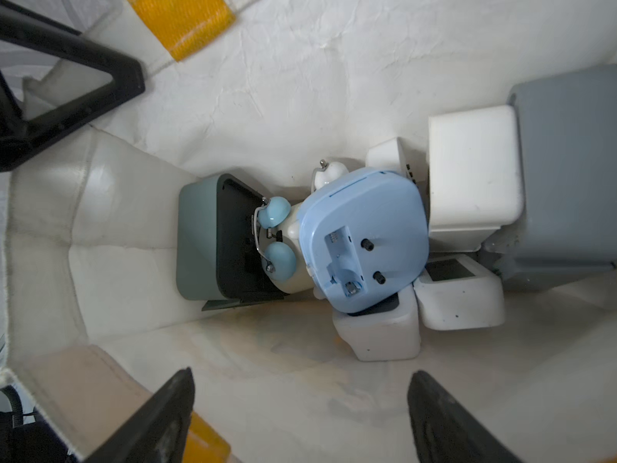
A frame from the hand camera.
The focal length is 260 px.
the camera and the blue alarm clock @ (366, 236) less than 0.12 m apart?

No

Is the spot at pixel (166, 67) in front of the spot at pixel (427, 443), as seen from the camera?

No

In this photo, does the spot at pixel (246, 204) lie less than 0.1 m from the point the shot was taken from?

No

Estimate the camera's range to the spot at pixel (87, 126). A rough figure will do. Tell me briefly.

The spot at pixel (87, 126) sits about 0.15 m away.

